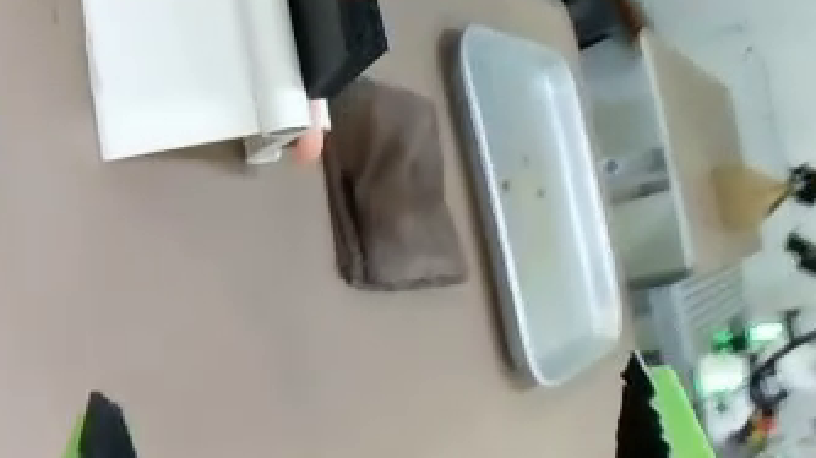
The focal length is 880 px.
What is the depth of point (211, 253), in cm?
51.1
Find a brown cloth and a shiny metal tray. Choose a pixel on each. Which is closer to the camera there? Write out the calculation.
Brown cloth: at (395, 238), depth ~ 65.9 cm
Shiny metal tray: at (520, 108), depth ~ 98.0 cm
Depths: 65.9 < 98.0
Answer: brown cloth
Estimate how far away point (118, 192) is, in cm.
45.9
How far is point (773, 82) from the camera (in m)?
3.965
